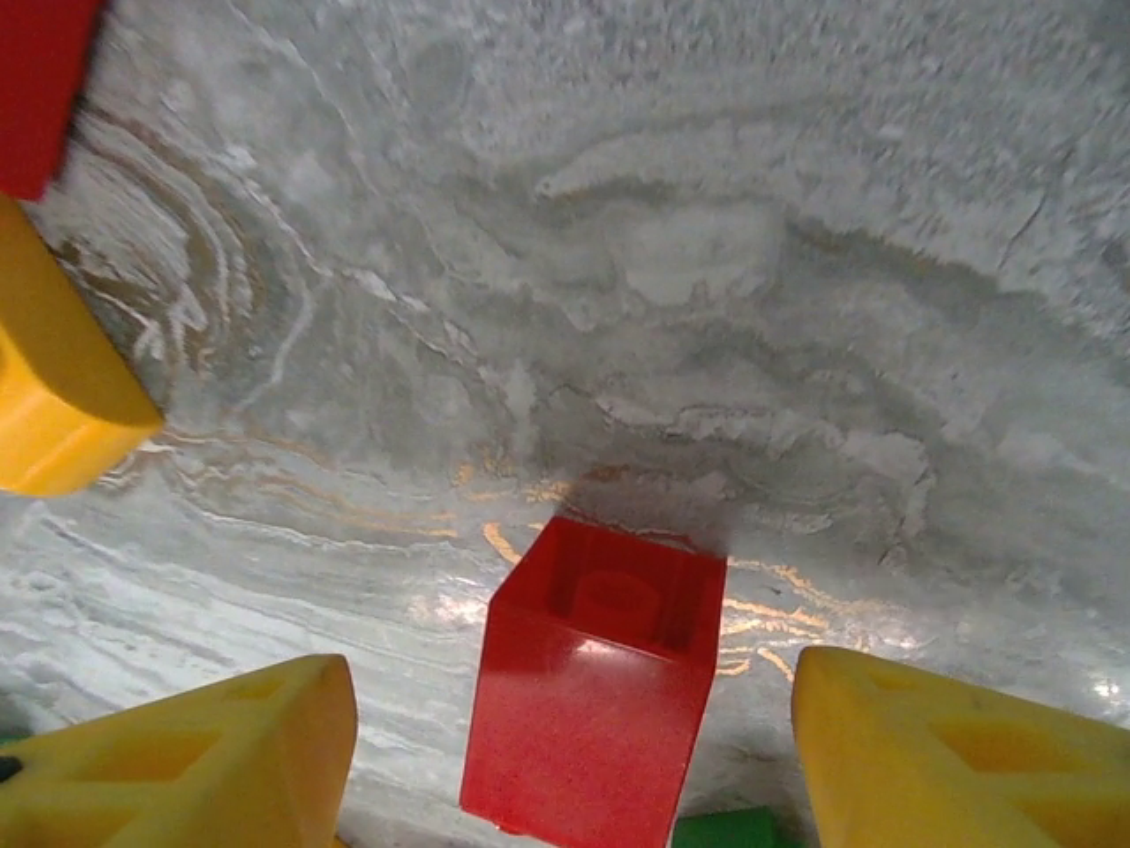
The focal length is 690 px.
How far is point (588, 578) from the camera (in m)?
0.105
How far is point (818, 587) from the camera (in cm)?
11.4
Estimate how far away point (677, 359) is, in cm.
11.1
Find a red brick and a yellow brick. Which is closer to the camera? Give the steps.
Red brick: at (592, 698), depth ≈ 9.4 cm
Yellow brick: at (53, 391), depth ≈ 12.4 cm
Depths: 9.4 < 12.4
Closer: red brick
